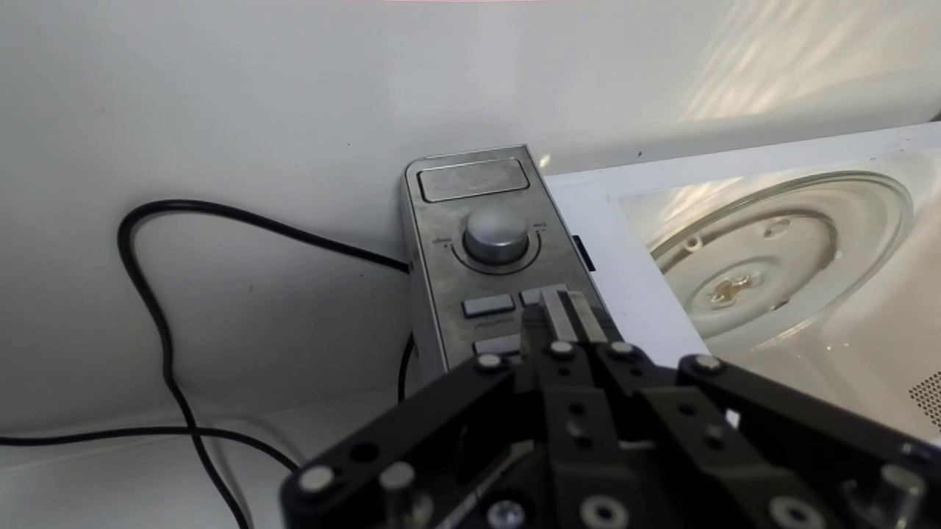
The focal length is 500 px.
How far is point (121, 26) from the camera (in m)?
0.223
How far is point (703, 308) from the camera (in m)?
0.445
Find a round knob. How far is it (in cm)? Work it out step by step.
Pixel: (496, 233)
Endpoints: (463, 235), (528, 235)
Size in the image = 528 - 463 = 65 px
True size ≈ 3.1 cm
Distance = focal length × true size / size in the image = 500 × 3.1 / 65 = 23.8 cm
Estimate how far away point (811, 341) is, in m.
0.525
